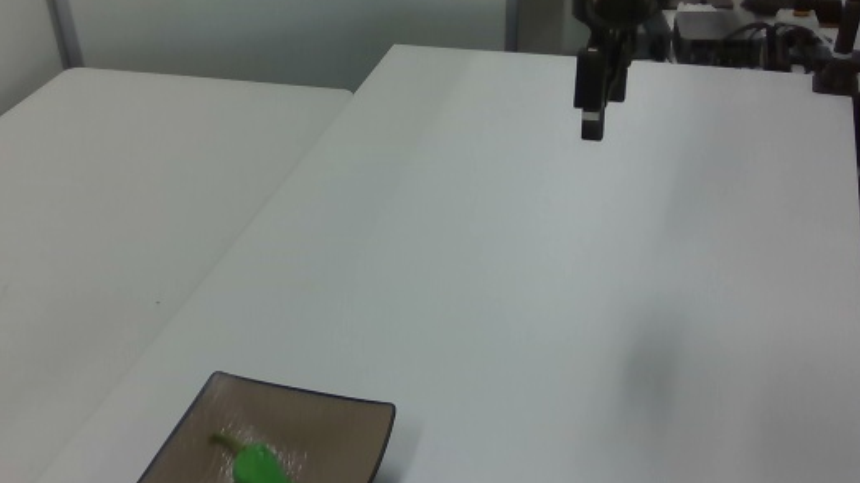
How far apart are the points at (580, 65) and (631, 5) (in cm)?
7.2
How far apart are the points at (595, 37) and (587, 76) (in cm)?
4.2
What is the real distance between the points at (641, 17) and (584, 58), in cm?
7.1
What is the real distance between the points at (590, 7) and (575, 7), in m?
0.02
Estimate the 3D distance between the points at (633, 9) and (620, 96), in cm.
14.4
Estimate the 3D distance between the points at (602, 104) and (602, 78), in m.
0.03
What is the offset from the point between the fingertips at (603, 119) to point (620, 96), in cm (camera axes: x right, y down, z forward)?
2.4, -3.0, 2.3
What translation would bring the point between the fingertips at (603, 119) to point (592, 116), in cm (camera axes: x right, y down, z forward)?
-2.5, 0.7, -5.1
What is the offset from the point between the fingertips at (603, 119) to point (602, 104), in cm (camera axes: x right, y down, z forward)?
-2.4, 0.2, -8.4
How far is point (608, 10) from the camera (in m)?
0.97
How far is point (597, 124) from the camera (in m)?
1.02
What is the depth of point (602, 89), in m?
0.98
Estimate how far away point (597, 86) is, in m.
0.98
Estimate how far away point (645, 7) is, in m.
0.97
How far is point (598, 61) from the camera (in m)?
0.97
